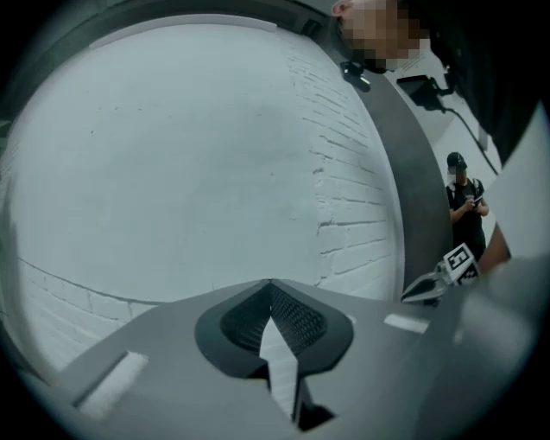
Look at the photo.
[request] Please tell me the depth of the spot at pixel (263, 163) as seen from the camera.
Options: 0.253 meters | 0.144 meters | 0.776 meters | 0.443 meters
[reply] 0.253 meters
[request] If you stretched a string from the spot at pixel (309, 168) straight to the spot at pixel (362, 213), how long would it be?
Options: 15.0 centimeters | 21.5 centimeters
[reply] 21.5 centimeters
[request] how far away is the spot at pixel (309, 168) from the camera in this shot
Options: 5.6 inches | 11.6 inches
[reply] 11.6 inches
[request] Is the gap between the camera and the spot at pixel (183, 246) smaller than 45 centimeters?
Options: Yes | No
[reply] Yes
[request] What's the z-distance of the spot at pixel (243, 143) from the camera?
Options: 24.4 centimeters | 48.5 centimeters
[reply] 24.4 centimeters
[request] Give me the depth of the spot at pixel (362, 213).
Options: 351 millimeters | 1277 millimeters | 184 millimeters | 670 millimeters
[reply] 351 millimeters
